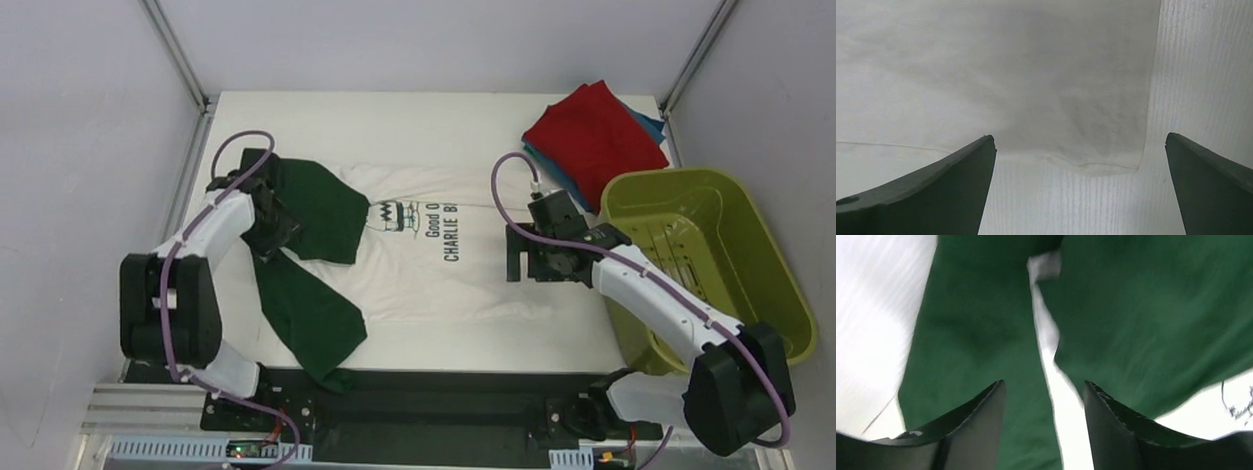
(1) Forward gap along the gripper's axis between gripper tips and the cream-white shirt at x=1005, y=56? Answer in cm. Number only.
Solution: 7.6
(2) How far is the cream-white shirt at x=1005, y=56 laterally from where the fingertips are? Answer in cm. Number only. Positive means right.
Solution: -5.2
